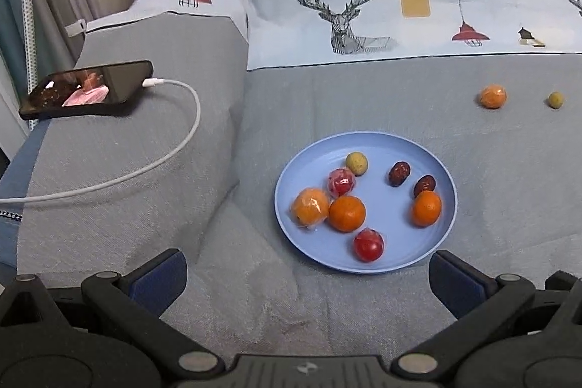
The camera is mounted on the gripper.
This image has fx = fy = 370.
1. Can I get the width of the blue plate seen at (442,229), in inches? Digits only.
8
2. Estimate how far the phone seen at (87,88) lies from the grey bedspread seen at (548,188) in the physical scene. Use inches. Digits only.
21
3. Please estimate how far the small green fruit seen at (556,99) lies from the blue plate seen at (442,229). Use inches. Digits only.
13
